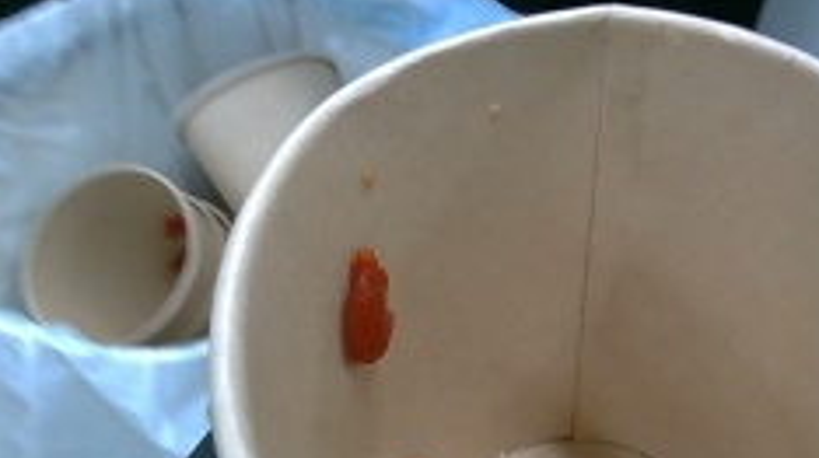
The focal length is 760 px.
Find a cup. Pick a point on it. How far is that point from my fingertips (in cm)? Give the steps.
Where the fingertips would meet: at (572, 372), depth ≈ 11.2 cm
Cup: at (250, 106), depth ≈ 29.8 cm
Forward = object depth - fingertip depth = 29.8 - 11.2 = 18.6 cm
Right of the fingertips ≈ -11.2 cm
Down from the fingertips ≈ -9.4 cm
Straight-line distance = sqrt(forward^2 + right^2 + down^2) = sqrt(18.6^2 + (-11.2)^2 + (-9.4)^2) = 23.7 cm
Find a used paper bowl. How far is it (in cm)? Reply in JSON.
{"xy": [687, 246], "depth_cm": 13.1}
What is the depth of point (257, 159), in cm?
30.0
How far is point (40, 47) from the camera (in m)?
0.275
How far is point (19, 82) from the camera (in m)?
0.272
